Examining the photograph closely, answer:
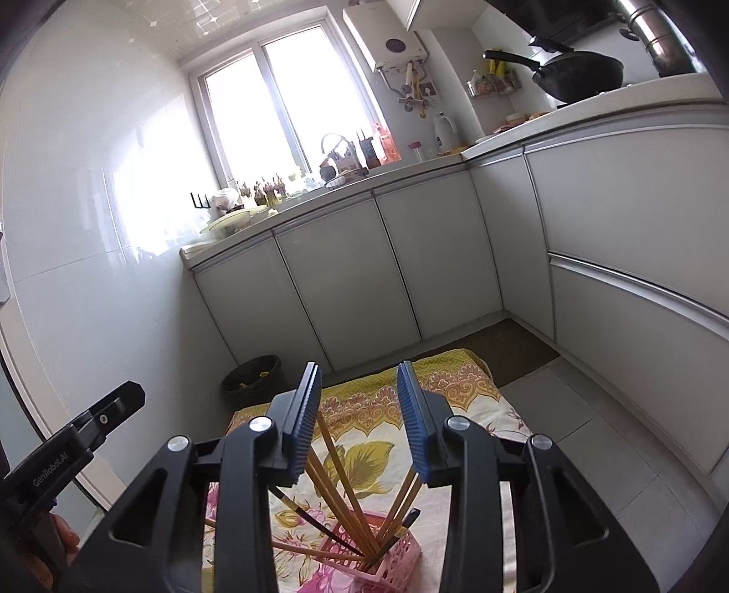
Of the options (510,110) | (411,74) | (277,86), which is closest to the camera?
(510,110)

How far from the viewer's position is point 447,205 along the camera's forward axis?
1007 millimetres

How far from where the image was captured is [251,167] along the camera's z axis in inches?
60.69

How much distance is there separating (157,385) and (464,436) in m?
0.87

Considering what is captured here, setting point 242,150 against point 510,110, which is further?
point 242,150

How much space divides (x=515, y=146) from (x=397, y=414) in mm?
765

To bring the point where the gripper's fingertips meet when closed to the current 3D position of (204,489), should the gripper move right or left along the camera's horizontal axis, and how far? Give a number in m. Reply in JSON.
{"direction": "left", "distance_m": 0.048}

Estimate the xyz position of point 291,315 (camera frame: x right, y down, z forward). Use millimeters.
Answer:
(-269, 55, 1104)

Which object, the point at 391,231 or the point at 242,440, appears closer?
the point at 242,440

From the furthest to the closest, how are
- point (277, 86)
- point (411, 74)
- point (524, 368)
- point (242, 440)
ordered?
point (277, 86), point (411, 74), point (524, 368), point (242, 440)

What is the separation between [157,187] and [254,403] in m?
0.97

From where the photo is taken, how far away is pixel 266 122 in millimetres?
1466

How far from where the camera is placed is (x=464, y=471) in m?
0.06

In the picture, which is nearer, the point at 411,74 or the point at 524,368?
the point at 524,368

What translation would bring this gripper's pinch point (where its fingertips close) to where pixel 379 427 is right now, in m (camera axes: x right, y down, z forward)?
(0.037, 0.194, 0.352)

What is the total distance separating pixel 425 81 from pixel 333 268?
1.29 metres

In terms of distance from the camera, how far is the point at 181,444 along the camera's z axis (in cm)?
6.4

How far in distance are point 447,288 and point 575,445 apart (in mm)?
778

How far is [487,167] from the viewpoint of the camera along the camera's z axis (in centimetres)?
82.5

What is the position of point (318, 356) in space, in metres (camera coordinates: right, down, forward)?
(-0.171, 0.230, 1.164)

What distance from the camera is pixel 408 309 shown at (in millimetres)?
1126

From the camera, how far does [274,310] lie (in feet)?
3.59

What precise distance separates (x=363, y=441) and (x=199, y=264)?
957mm

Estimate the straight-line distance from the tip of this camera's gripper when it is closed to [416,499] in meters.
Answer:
0.31

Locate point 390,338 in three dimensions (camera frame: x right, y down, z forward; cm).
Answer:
(13.1, 15.2, 116.2)

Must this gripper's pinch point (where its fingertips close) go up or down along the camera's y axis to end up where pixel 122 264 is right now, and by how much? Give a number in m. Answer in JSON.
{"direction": "up", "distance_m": 0.153}

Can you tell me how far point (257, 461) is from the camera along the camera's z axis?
64 mm
